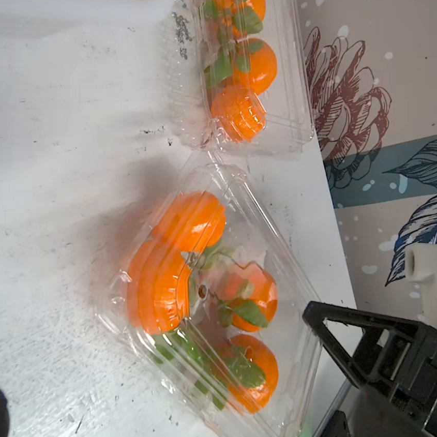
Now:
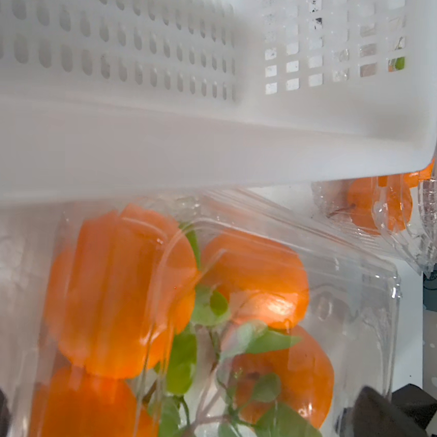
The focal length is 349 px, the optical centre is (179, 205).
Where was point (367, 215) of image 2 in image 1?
[222, 115]
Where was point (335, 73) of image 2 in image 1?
out of view
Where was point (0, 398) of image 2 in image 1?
on the gripper
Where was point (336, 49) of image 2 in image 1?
out of view
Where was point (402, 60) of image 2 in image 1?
out of view
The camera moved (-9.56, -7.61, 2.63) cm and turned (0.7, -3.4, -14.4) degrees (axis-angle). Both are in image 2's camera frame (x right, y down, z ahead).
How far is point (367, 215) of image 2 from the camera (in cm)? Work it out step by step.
Same point in image 1: (222, 115)
Lens distortion: small, but non-square pixels can throw off triangulation
Estimated depth ≈ 33.8 cm
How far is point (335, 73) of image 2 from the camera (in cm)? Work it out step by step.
Same point in image 1: out of view, so can't triangulate
Estimated depth ≈ 20.9 cm
